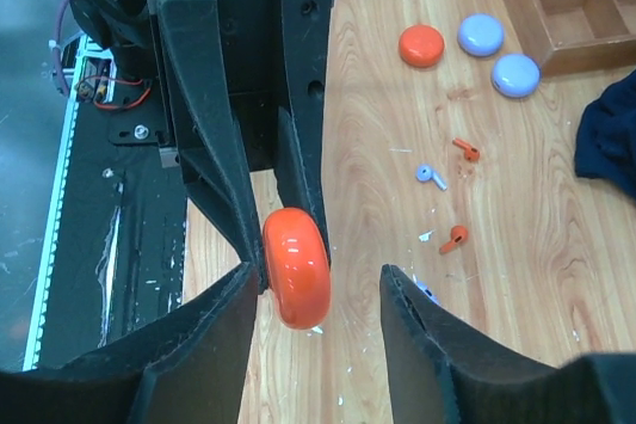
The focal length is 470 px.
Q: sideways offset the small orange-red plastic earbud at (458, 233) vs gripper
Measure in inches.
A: About 5 inches right, I think.
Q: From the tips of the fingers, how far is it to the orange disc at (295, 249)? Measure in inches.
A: I'd put it at 1 inch.
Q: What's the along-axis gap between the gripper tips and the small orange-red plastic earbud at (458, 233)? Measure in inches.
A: Still 7 inches.
